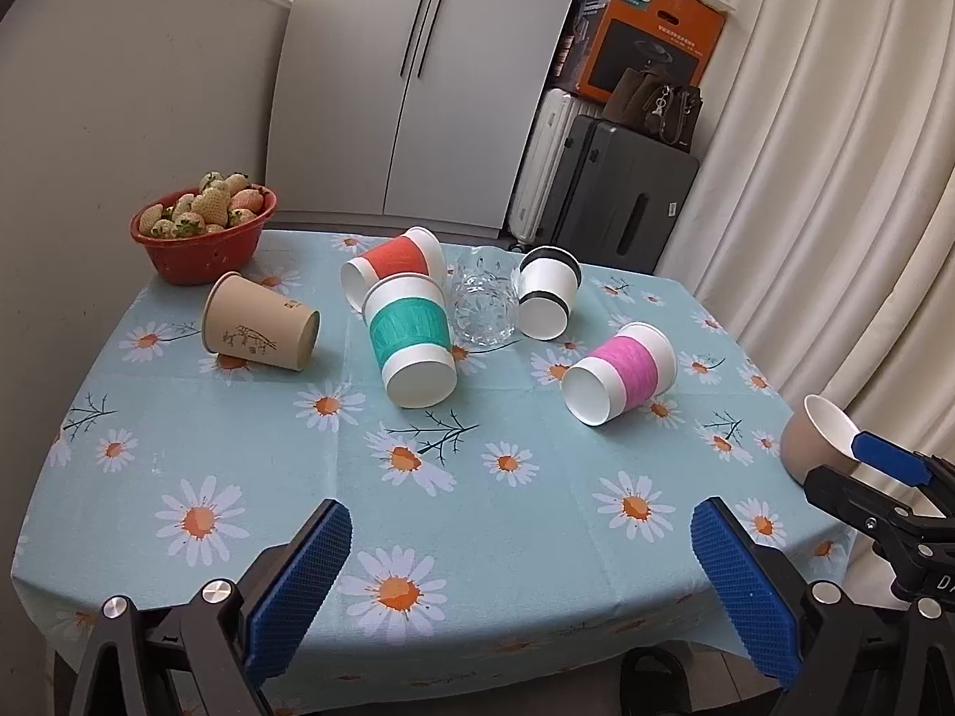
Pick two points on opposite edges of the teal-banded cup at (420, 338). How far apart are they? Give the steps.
Actual size ≈ 6.0 cm
Endpoints: (372, 346), (448, 334)
Apparent size = √((448 − 372)² + (346 − 334)²) = 77 px
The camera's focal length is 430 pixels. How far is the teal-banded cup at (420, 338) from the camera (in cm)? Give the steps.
Distance from the camera = focal length × actual size ÷ apparent size = 430 × 6.0 ÷ 77 = 33.5 cm
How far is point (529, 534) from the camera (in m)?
0.270
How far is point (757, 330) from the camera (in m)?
1.052
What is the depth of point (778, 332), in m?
0.995
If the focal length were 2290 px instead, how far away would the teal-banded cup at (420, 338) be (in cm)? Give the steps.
Distance from the camera = focal length × actual size ÷ apparent size = 2290 × 6.0 ÷ 77 = 178.4 cm
